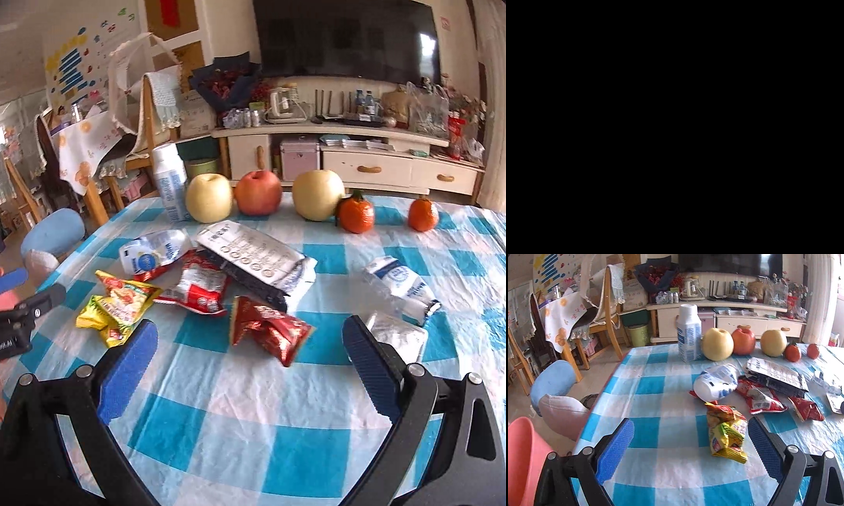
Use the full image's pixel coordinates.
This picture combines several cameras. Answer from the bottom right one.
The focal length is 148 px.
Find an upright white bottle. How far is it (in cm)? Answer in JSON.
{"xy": [688, 333], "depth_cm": 31.7}
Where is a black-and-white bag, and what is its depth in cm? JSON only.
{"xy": [775, 376], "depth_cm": 24.6}
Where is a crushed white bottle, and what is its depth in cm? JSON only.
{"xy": [715, 383], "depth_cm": 21.8}
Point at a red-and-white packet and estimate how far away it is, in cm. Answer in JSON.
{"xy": [763, 400], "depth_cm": 20.8}
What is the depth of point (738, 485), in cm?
13.6
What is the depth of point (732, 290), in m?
1.393
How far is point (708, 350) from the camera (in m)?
0.340
